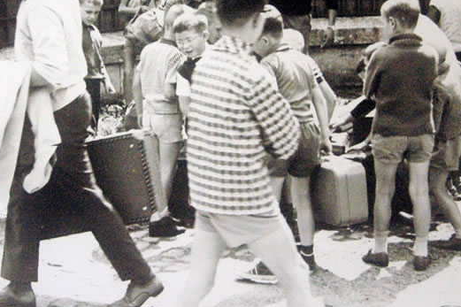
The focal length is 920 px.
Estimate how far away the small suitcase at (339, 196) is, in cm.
473.8
